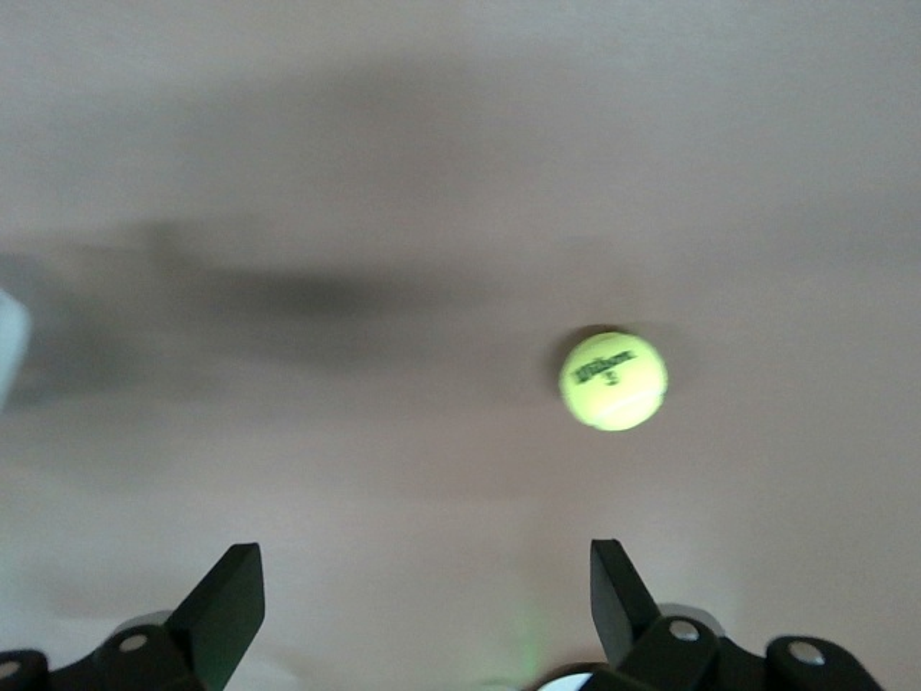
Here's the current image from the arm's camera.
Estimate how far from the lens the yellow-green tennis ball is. Approximately 36.1 cm.
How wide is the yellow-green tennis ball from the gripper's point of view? Approximately 7.0 cm.
